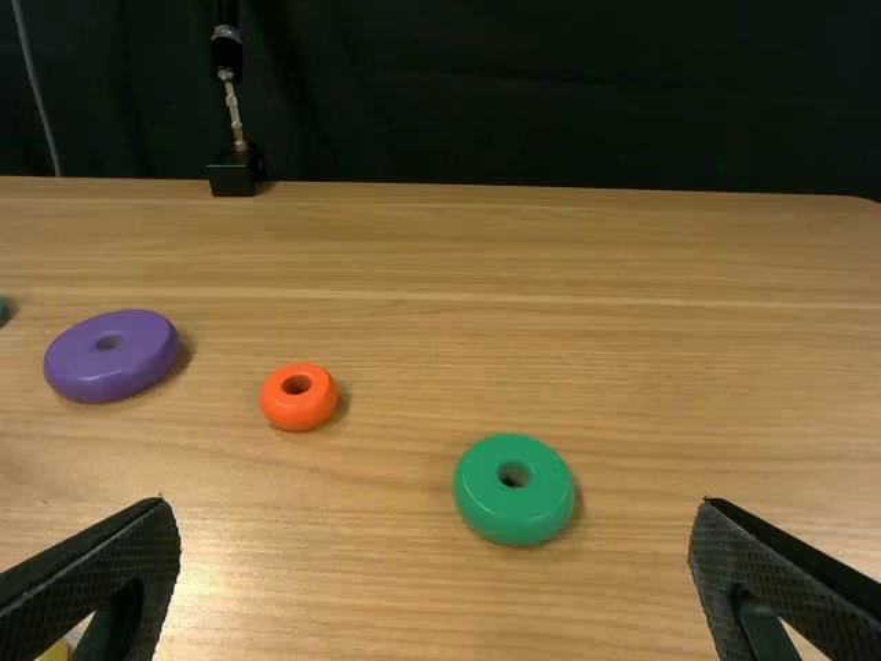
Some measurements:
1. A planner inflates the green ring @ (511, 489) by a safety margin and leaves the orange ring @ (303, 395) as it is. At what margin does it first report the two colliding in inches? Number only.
3.3
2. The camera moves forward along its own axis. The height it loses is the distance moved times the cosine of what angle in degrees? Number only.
53
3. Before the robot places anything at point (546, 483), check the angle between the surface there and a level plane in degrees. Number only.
1
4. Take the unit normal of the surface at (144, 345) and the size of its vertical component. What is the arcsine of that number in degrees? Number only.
87
